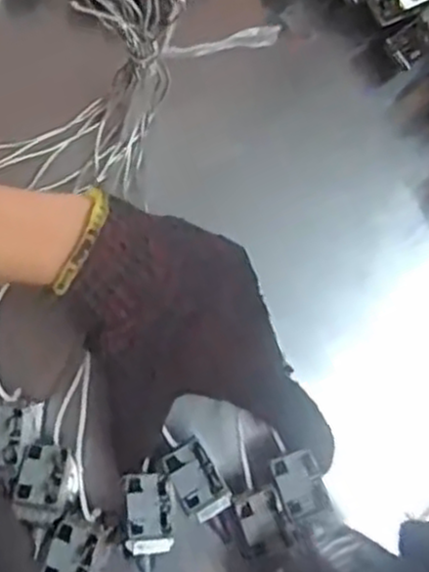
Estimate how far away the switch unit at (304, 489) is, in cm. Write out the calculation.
Endpoints: (287, 453), (310, 516)
Actual span ≈ 3.4 cm
Apparent span = √((310 − 287)² + (516 − 453)²) = 67 px
Focal length ≈ 750 px
Depth = focal length × actual span ÷ apparent span = 750 × 3.4 ÷ 67 = 38.1 cm
